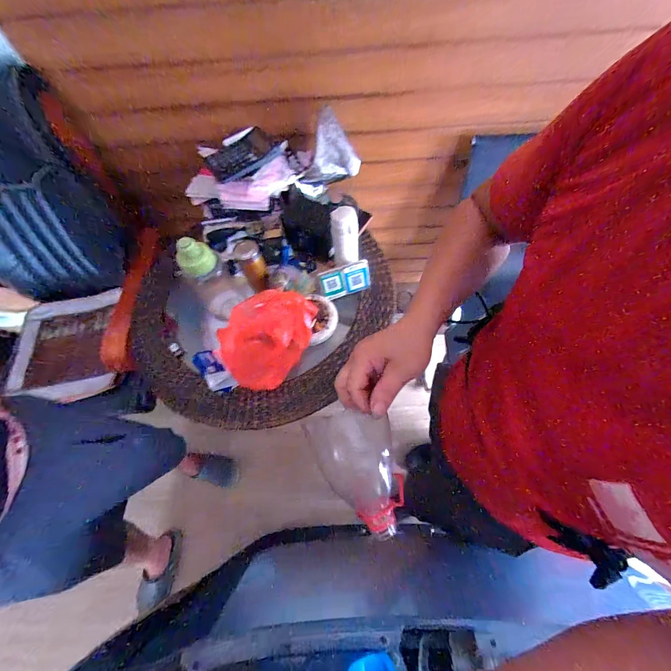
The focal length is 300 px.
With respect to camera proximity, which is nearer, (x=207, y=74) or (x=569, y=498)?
(x=569, y=498)

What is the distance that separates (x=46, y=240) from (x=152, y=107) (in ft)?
2.02

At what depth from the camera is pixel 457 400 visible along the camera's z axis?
563mm

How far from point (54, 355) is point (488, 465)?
4.821ft

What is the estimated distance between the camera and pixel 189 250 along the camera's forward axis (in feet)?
2.16

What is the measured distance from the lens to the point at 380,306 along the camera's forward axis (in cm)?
88.7

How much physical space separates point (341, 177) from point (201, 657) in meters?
1.16

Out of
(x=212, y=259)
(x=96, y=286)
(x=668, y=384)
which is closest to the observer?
(x=668, y=384)

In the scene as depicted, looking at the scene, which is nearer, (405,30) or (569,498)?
(569,498)

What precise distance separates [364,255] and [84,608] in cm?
257.0

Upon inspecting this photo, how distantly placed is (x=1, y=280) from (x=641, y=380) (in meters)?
1.82

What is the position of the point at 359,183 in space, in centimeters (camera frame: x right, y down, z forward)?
(8.6, -54.8, 109.8)

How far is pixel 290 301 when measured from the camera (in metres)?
0.79

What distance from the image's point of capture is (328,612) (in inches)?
21.97

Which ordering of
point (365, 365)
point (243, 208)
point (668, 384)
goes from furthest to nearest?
1. point (243, 208)
2. point (668, 384)
3. point (365, 365)

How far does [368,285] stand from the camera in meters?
0.89

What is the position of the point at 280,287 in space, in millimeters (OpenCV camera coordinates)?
(-151, -132, 835)

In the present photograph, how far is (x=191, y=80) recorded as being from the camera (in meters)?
0.78

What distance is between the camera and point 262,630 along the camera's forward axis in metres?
0.54

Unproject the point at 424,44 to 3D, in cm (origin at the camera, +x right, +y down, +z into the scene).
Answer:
(23.6, -77.2, 80.7)

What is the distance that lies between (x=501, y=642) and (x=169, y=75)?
1364 mm

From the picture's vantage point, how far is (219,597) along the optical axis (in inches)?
23.51

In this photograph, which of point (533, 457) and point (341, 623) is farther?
point (341, 623)
